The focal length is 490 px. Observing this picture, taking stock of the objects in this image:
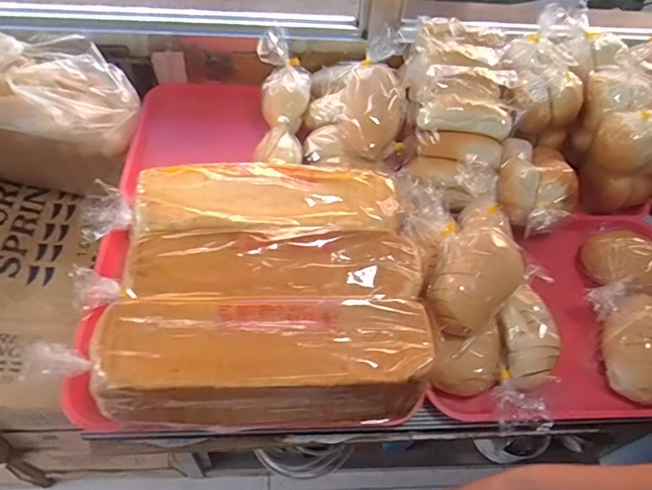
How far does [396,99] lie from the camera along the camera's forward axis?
0.704 metres

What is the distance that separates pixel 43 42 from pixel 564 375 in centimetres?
88.0

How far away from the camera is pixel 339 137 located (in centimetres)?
72.4

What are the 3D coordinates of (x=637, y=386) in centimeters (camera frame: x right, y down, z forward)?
(36.7, 16.7, 58.2)

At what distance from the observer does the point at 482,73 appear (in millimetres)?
720

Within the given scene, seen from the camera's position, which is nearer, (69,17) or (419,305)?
(419,305)

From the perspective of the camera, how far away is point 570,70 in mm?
707

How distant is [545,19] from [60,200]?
84.6 centimetres

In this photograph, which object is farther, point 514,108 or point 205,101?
point 205,101

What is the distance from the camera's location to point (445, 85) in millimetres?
690

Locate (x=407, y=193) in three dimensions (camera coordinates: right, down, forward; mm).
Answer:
(103, -65, 625)

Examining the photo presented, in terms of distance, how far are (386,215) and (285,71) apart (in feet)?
1.077

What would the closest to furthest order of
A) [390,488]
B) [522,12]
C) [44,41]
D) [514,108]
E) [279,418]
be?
[279,418], [514,108], [44,41], [522,12], [390,488]

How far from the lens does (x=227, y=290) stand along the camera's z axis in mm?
532

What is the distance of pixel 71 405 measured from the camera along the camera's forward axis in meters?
0.532

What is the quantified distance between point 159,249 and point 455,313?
0.339 meters

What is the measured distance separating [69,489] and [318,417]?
89.4 centimetres

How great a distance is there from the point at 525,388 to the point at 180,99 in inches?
26.99

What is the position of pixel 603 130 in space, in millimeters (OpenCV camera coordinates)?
(390, -162, 693)

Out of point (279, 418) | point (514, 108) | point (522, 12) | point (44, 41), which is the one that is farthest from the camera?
point (522, 12)

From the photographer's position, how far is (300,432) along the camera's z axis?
559 millimetres

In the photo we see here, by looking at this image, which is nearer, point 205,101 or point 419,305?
point 419,305

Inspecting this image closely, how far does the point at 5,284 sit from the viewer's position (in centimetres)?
73.9
